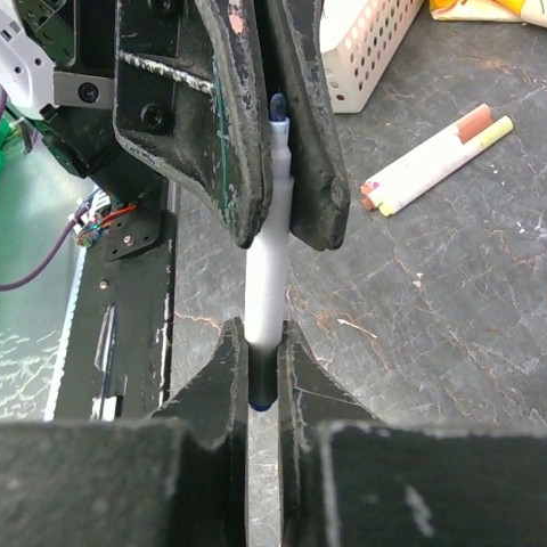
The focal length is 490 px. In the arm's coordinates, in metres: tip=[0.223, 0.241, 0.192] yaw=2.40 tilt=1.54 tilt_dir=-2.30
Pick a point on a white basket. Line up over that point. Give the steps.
White basket: pixel (357, 59)
Going straight down, the gripper lands at: (398, 480)
Error right in the image ≈ 0.028 m (as if seen from straight overhead; perspective puts the point's pixel left of the landing spot)
Error up in the image ≈ 0.353 m
Image right, in the arm's axes = (cos(yaw), sin(yaw)) = (cos(2.40), sin(2.40)) = (-0.737, 0.675)
Image up, in the arm's axes = (-sin(yaw), cos(yaw)) = (-0.675, -0.737)
Move = error right * image right + error up * image up = 0.028 * (-0.737, 0.675) + 0.353 * (-0.675, -0.737) = (-0.259, -0.241) m
Goal = tip + move = (0.223, 0.241) + (-0.259, -0.241) = (-0.036, 0.000) m
Length of the move = sqrt((-0.259)^2 + (-0.241)^2) = 0.354 m
Already lined up (within 0.02 m)? 0.354 >= 0.02, so no
